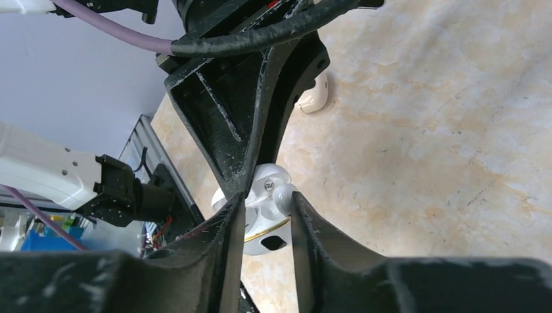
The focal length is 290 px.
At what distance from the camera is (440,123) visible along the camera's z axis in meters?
0.252

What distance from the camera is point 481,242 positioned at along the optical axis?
0.212 meters

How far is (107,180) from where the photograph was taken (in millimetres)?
398

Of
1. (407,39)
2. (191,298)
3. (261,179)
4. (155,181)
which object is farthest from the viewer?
(155,181)

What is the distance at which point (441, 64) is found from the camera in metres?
0.264

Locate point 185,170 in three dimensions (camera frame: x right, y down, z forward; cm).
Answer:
(-16.4, 2.6, 51.6)

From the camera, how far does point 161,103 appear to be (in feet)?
2.151

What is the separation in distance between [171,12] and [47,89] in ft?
0.993

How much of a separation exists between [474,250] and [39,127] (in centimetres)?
77.7

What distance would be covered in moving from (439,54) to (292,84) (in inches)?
6.68

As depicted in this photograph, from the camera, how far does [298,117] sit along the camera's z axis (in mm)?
365

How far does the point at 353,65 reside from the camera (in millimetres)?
329

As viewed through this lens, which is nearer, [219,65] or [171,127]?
[219,65]

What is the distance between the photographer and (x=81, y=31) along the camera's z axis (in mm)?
558

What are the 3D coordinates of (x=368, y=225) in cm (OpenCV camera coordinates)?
(8.9, 6.7, 27.2)

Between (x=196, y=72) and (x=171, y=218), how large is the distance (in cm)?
37.5

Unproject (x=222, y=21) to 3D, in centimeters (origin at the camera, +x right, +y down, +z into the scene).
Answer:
(-3.1, -7.9, 16.6)

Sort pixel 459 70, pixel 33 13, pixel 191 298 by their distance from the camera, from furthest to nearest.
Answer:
pixel 459 70 > pixel 33 13 > pixel 191 298

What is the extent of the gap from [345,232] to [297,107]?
0.169m

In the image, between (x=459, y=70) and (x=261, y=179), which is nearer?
(x=261, y=179)

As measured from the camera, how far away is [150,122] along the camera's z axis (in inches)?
27.98

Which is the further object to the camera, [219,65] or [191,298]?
[219,65]

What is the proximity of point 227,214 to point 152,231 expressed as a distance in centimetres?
48.0
